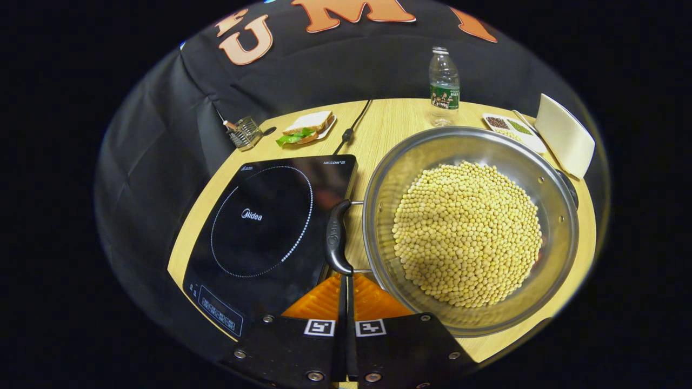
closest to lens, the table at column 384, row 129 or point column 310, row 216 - point column 310, row 216
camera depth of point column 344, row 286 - 114 mm
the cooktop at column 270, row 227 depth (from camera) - 200 mm
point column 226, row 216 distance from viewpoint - 232 mm
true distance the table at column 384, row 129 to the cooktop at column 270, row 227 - 321 mm
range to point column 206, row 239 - 211 mm
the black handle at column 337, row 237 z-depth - 152 mm
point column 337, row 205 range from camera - 189 mm
